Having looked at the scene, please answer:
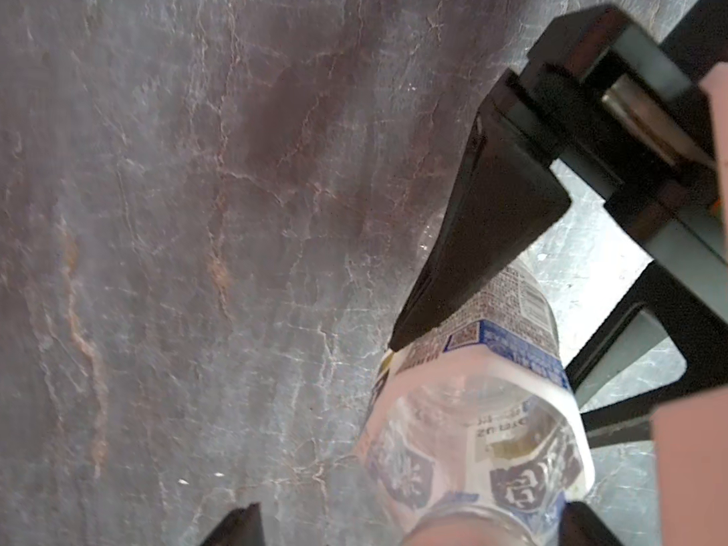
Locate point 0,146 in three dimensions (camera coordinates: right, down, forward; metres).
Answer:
(-0.224, -0.074, 0.305)

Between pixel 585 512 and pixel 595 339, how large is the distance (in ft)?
0.320

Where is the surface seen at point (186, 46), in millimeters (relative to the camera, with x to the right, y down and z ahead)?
(-100, -122, 272)

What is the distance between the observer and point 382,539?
336 millimetres

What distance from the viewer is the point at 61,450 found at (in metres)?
0.358

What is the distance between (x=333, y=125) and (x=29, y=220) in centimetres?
20.9

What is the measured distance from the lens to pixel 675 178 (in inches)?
3.72

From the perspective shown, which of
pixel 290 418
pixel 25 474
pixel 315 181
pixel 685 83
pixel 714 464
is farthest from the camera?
pixel 25 474

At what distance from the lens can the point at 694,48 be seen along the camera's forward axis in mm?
98

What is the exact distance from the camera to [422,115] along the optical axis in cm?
26.0

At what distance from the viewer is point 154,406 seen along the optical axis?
33.6cm

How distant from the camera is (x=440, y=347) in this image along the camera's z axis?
0.120m

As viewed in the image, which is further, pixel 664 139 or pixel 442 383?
pixel 442 383

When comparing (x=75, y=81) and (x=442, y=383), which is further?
(x=75, y=81)

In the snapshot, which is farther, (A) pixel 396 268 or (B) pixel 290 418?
(B) pixel 290 418

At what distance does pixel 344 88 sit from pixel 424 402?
19.9 centimetres

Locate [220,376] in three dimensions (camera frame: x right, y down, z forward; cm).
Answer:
(-9.6, 6.7, 32.2)

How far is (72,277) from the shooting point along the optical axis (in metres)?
0.320

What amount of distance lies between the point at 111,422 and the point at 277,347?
0.139 m

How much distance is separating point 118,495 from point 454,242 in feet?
1.190

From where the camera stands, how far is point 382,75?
258 mm

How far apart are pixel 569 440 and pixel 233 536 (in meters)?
0.075

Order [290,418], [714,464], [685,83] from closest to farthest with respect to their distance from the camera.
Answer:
[714,464], [685,83], [290,418]
